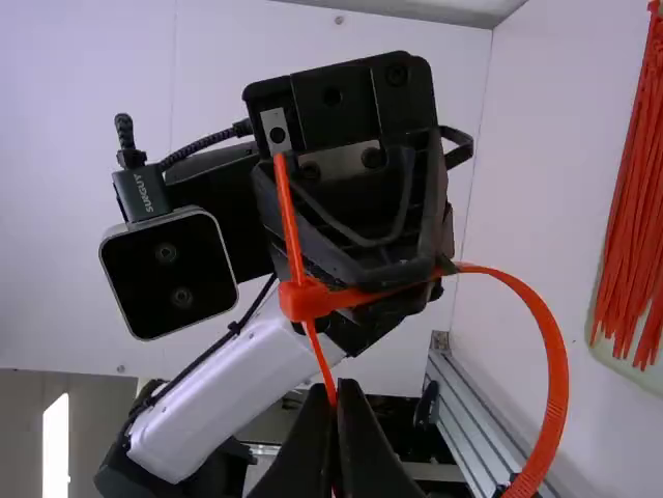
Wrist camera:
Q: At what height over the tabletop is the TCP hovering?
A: The tips are 32.8 cm up.
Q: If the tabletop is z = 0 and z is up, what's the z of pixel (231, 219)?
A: It's 36.8 cm up.
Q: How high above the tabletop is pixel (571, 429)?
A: It's 0.0 cm up.
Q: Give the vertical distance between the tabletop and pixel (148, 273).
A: It's 39.3 cm up.
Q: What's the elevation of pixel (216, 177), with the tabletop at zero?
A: It's 37.5 cm up.
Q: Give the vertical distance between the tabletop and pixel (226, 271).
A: It's 36.7 cm up.
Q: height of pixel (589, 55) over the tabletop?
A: Its height is 0.0 cm.
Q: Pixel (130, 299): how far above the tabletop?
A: It's 39.8 cm up.
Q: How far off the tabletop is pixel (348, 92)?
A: It's 32.8 cm up.
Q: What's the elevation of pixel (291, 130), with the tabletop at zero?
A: It's 34.7 cm up.
